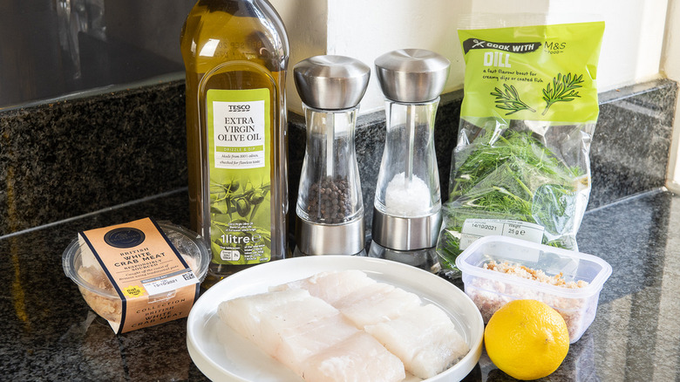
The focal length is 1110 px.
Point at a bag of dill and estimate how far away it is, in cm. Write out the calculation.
Pixel: (522, 137)
Opposite edges: (454, 273), (550, 25)
Apparent span = sqrt((550 - 454)**2 + (273 - 25)**2) = 266 px
Actual span ~ 21.8 cm
Depth = focal length * actual span / apparent span = 1110 * 21.8 / 266 = 91.0 cm
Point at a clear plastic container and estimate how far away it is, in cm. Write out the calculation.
Pixel: (527, 289)
Opposite edges: (456, 262), (599, 292)
Apparent span = sqrt((599 - 456)**2 + (292 - 262)**2) = 146 px
Actual span ~ 10.8 cm
Depth = focal length * actual span / apparent span = 1110 * 10.8 / 146 = 82.1 cm
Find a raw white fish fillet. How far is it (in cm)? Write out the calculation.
Pixel: (273, 316)
Opposite edges: (223, 321), (336, 310)
Apparent span = sqrt((336 - 223)**2 + (321 - 310)**2) = 114 px
Actual span ~ 8.0 cm
Depth = focal length * actual span / apparent span = 1110 * 8.0 / 114 = 77.9 cm
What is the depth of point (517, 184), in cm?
89.1
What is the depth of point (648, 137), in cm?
105.1
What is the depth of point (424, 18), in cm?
94.3
